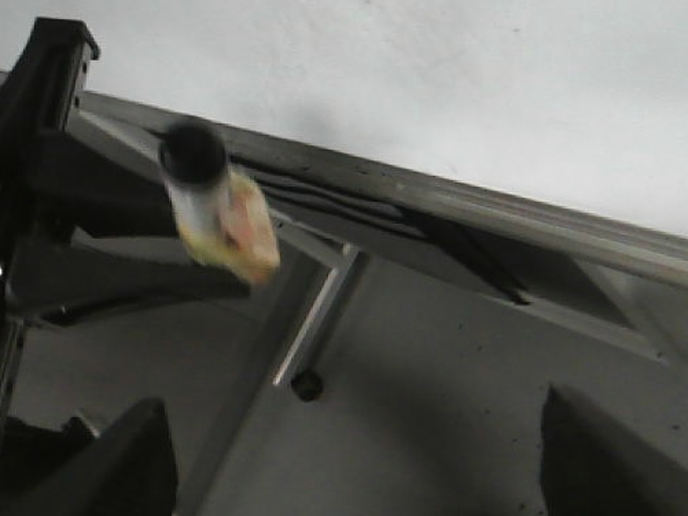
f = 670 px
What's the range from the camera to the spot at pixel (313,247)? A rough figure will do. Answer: Estimated at 133 cm.
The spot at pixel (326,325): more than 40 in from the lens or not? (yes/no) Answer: Yes
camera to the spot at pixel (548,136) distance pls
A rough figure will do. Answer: It's 25 cm away.
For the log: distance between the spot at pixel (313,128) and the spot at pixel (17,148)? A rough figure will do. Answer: Somewhere around 16 cm.
